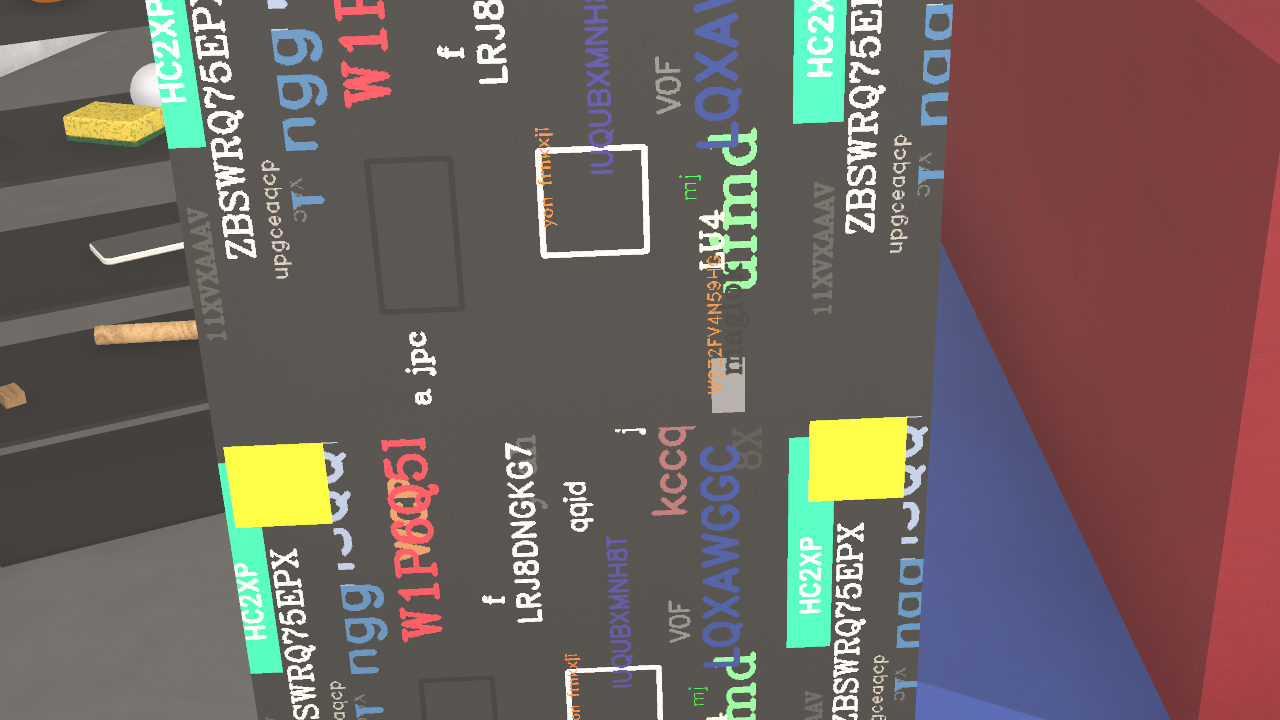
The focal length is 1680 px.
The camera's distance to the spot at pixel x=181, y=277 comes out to 77.1 inches.
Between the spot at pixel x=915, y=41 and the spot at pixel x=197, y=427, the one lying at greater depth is the spot at pixel x=197, y=427.
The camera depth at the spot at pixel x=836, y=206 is 7.9 inches.
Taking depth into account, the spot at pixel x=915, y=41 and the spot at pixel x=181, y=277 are 73.1 inches apart.
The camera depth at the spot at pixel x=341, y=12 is 7.4 inches.
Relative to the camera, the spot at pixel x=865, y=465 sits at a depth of 8.5 inches.
